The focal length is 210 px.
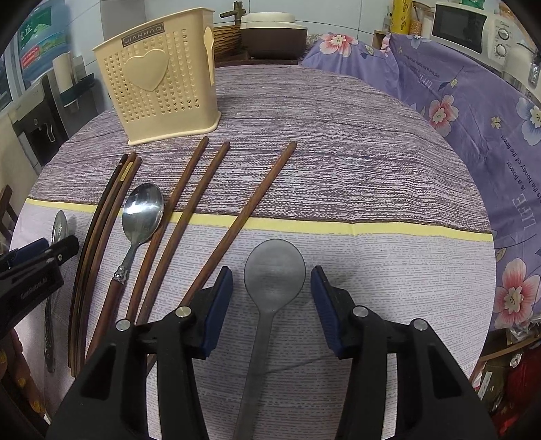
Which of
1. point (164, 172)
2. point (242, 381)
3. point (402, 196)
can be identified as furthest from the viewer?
point (164, 172)

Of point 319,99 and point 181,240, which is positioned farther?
point 319,99

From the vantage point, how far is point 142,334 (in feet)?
0.204

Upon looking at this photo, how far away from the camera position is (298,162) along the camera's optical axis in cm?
19.6

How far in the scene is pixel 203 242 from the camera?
0.474 feet

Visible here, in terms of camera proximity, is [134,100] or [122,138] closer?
[134,100]

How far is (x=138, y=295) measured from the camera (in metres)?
0.116

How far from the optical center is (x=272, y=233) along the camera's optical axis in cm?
14.9

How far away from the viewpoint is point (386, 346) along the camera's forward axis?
53 millimetres

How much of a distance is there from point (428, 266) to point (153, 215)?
8.27 inches

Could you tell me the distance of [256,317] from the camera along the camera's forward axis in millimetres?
113

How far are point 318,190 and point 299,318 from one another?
10.5 centimetres

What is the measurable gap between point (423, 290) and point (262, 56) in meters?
0.782

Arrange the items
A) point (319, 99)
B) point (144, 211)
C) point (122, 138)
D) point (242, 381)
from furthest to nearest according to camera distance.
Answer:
point (319, 99)
point (122, 138)
point (144, 211)
point (242, 381)

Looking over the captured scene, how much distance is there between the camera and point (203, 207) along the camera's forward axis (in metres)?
0.164

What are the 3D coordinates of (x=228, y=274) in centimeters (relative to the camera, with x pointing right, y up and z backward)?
(-2.3, -2.9, -11.0)

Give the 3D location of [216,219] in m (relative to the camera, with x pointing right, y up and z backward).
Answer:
(-0.041, 0.000, -0.156)

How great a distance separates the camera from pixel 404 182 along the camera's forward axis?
0.177 meters

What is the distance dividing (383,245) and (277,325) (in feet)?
0.304

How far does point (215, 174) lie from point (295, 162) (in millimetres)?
76

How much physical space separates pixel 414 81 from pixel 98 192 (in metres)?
1.008

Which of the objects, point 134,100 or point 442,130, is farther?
point 442,130

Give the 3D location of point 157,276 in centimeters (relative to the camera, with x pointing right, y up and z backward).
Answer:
(-7.6, -3.8, -12.4)
